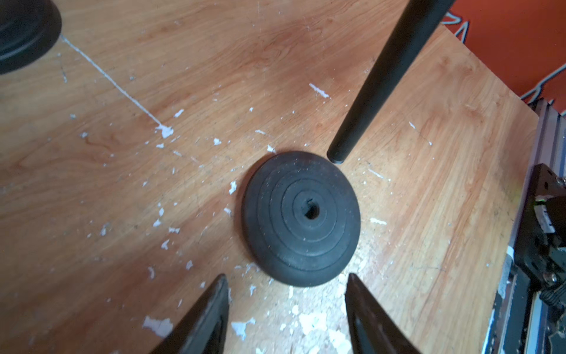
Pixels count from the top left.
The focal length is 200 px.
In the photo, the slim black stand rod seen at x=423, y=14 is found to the right of the gripper.
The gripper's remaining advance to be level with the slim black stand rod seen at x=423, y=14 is 4 cm.
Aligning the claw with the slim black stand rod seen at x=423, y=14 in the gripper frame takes 6 cm to the right and 10 cm up.
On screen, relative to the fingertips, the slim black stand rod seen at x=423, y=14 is higher.
